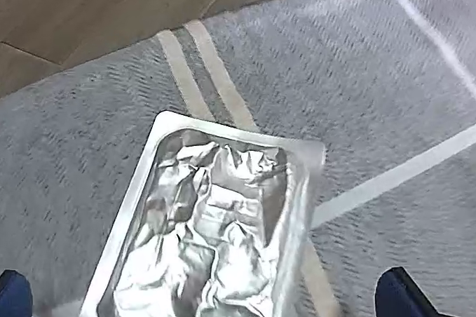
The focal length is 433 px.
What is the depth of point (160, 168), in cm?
16.2
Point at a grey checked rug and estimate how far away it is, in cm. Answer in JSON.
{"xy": [385, 36], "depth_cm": 19.6}
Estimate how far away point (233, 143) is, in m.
0.168
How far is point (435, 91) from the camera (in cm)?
17.9
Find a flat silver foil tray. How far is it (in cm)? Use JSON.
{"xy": [203, 247], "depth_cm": 14.1}
